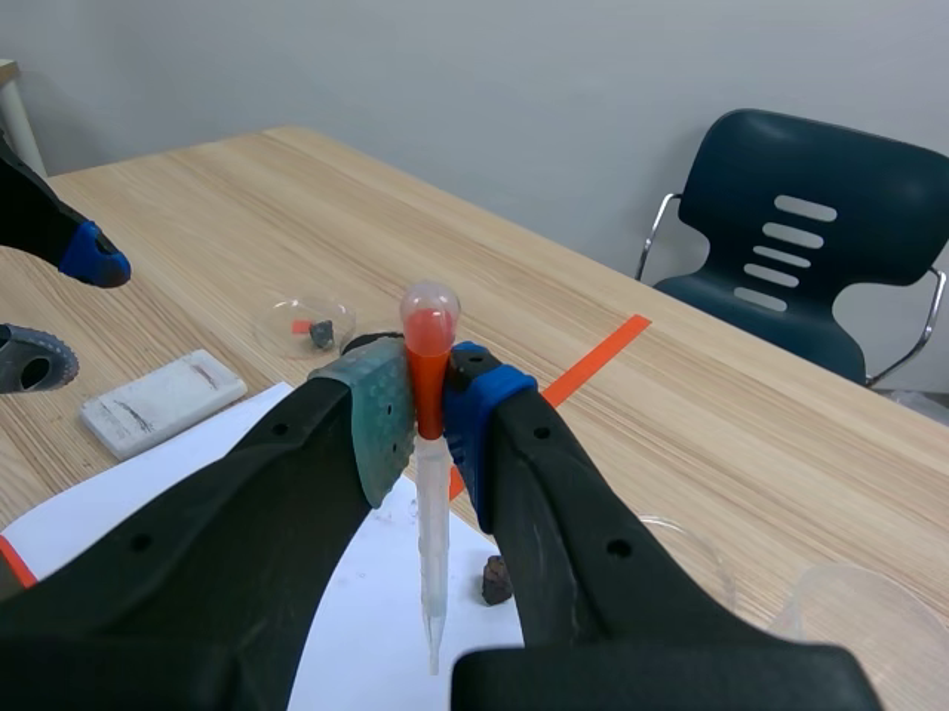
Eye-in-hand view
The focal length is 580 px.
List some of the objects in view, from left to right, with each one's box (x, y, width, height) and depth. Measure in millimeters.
white paper sheet: [3, 384, 519, 327]; 327 mm
white eraser block: [80, 350, 166, 111]; 426 mm
clear petri dish: [255, 296, 101, 64]; 541 mm
small dark gray stone: [310, 320, 24, 30]; 511 mm
small dark gray stone: [482, 555, 31, 51]; 350 mm
dark green chair: [636, 110, 313, 275]; 1084 mm
clear petri dish: [639, 515, 98, 97]; 398 mm
clear petri dish: [768, 564, 181, 147]; 304 mm

